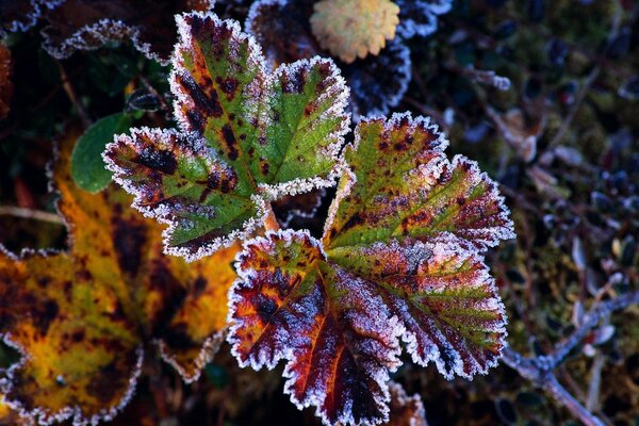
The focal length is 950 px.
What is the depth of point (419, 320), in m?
0.151
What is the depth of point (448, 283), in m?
0.151
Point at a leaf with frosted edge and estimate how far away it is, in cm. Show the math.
Position in the image: (377, 278)
Edge pixels: (285, 391), (475, 165)
Apparent size = sqrt((475 - 285)^2 + (391 - 165)^2) = 295 px
Real size: about 4.7 cm
Distance from the camera = focal length * real size / apparent size = 950 * 4.7 / 295 = 15.1 cm
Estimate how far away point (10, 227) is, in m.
0.220
